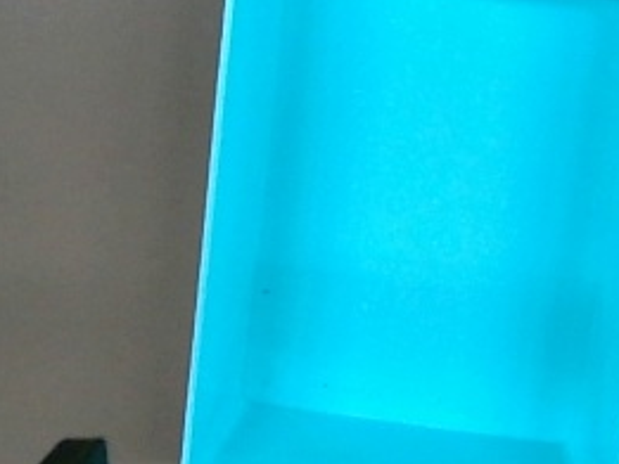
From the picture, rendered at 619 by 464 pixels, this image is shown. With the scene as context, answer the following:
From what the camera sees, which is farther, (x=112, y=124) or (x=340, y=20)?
(x=112, y=124)

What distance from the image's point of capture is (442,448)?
0.577 metres

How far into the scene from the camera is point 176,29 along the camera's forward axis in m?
0.558

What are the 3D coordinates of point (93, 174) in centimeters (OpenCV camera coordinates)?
(-13.0, -3.7, 58.9)

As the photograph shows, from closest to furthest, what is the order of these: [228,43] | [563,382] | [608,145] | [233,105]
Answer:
[228,43]
[233,105]
[608,145]
[563,382]

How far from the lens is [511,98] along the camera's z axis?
1.758 ft

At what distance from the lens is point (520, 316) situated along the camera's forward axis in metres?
0.570

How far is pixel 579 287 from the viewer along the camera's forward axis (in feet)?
1.825

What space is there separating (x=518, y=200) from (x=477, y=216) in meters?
0.027

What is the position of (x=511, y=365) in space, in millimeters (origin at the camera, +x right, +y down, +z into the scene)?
(128, 84, 579)

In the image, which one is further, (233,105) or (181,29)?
(181,29)

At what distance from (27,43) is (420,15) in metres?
0.239

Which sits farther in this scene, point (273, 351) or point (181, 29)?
point (273, 351)

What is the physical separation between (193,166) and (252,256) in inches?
2.61

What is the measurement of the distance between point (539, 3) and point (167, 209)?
0.854ft

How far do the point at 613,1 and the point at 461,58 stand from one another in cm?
9.6

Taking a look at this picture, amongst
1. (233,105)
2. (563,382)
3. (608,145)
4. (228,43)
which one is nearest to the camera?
(228,43)

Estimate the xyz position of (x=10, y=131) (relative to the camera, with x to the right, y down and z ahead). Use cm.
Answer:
(-18.0, -6.4, 59.0)

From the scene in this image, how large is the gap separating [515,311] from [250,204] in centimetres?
17.6

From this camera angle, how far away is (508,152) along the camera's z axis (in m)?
0.545

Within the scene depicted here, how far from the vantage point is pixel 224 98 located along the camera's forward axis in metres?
0.476

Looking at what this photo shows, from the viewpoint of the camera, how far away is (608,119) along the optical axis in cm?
52.9

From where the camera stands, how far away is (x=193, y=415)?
508mm
